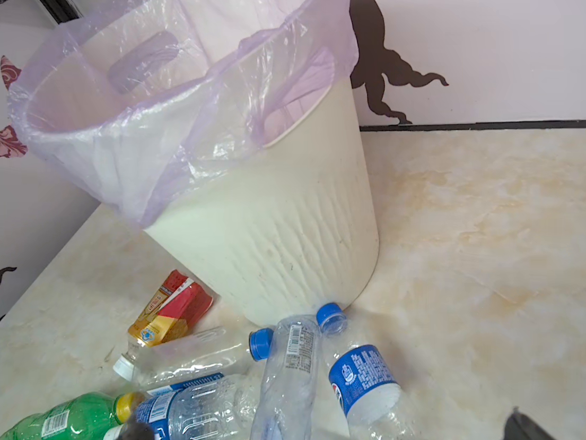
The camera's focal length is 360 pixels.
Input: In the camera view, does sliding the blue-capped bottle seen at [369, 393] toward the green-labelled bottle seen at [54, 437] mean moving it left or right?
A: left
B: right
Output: A
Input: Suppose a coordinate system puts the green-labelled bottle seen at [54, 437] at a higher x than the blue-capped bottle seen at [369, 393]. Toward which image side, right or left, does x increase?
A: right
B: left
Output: B
